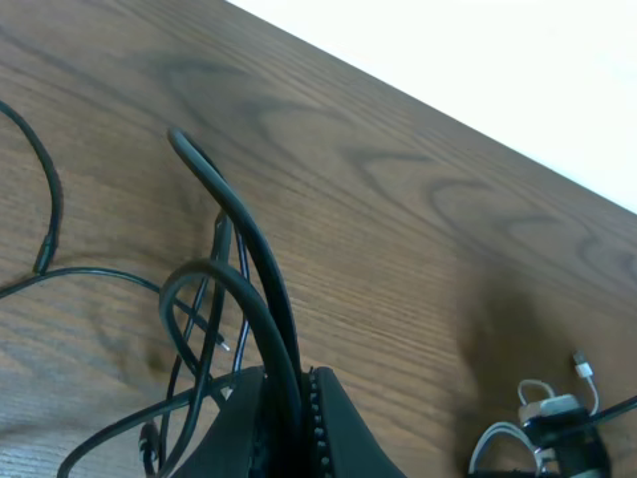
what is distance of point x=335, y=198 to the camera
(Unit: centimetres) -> 40.7 centimetres.
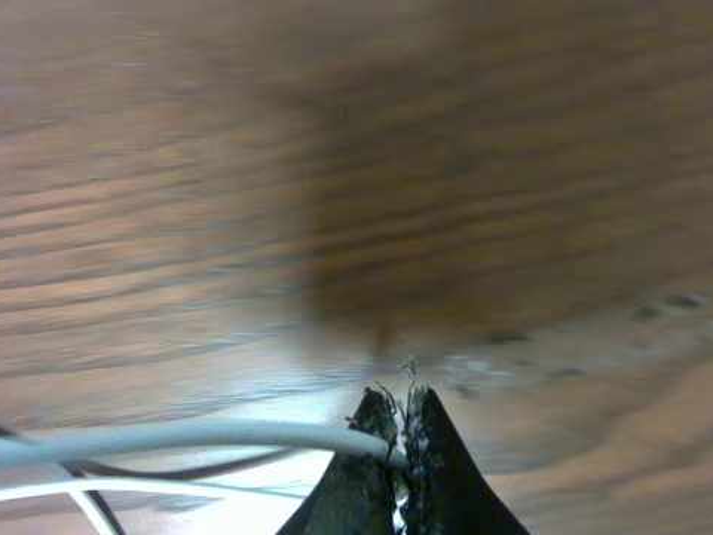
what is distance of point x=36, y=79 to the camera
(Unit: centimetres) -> 13.2 centimetres.
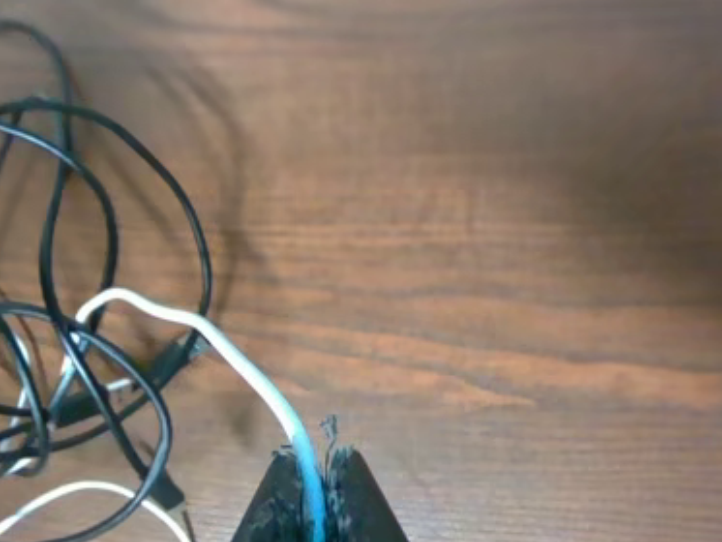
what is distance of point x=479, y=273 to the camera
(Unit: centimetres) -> 31.8 centimetres.
